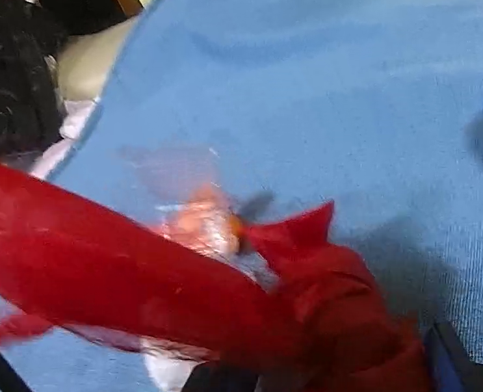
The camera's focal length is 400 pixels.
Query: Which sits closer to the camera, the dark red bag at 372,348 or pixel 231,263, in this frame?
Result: dark red bag at 372,348
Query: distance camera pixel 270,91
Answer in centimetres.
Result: 34.6
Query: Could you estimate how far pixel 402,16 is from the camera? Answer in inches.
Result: 14.0
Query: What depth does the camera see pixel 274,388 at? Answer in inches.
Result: 5.8
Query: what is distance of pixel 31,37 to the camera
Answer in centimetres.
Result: 71.8
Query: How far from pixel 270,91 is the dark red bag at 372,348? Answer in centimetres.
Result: 27.6
